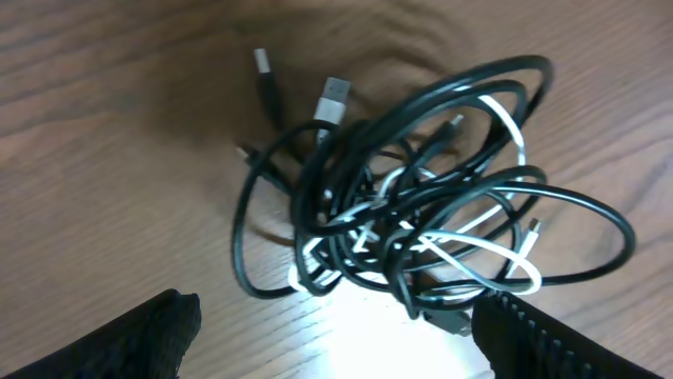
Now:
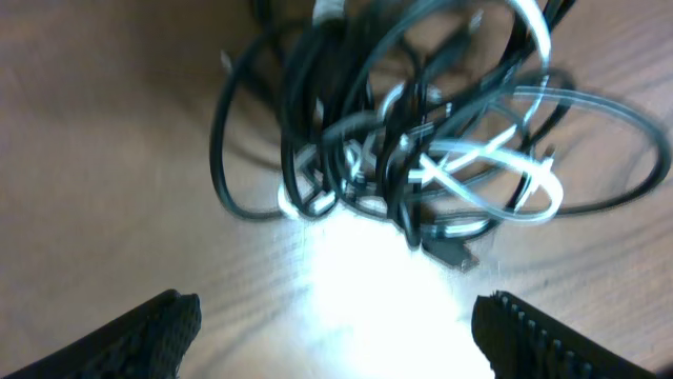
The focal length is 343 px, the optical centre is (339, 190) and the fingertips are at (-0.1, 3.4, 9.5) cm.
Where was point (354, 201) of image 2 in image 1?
[357, 273]
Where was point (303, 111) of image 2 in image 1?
[312, 198]
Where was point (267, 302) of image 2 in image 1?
[277, 370]
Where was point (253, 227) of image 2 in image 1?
[265, 302]
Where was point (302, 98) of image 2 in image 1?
[313, 189]
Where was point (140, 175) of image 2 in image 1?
[161, 254]
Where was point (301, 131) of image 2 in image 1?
[310, 222]
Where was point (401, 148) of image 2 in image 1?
[399, 230]
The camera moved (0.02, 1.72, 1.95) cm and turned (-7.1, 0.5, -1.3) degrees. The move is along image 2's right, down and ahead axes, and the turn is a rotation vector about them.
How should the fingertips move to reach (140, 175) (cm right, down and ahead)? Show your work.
In image 1: (161, 254)
Lens distortion: small
Corrected for the turn = (161, 254) rotated by (7.1, -0.5, 1.3) degrees = (159, 207)
Shift in y = 207 - 175 = 32 px
Pixels from centre = 207 - 190 = 17 px
Depth = (focal length × move down - pixels from centre × move ahead) / shift = (343 × 1.72 - 17 × 1.95) / 32 = (589.96 - 33.15) / 32 = 556.81 / 32 = 17.4 cm
Right of the camera = (x - centre x) × depth / focal length = (140 - 339) × 17.4 / 343 = -10.1 cm
Down from the camera = (y - centre y) × depth / focal length = (175 - 190) × 17.4 / 343 = -0.8 cm
From the fingertips = (right, down, depth) - fingertips = (-10.1, -0.8, 17.4) - (-0.1, 3.4, 9.5) = (-10.0, -4.2, 7.9) cm
Between the fingers? no
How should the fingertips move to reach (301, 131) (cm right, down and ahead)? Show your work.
In image 1: (310, 222)
Lens distortion: small
Corrected for the turn = (310, 222) rotated by (7.1, -0.5, 1.3) degrees = (307, 179)
Shift in y = 179 - 131 = 48 px
Pixels from centre = 179 - 190 = -11 px
Depth = (focal length × move down - pixels from centre × move ahead) / shift = (343 × 1.72 - (-11) × 1.95) / 48 = (589.96 - (-21.45)) / 48 = 611.41 / 48 = 12.7 cm
Right of the camera = (x - centre x) × depth / focal length = (301 - 339) × 12.7 / 343 = -1.4 cm
Down from the camera = (y - centre y) × depth / focal length = (131 - 190) × 12.7 / 343 = -2.2 cm
From the fingertips = (right, down, depth) - fingertips = (-1.4, -2.2, 12.7) - (-0.1, 3.4, 9.5) = (-1.3, -5.6, 3.2) cm
Between the fingers? no
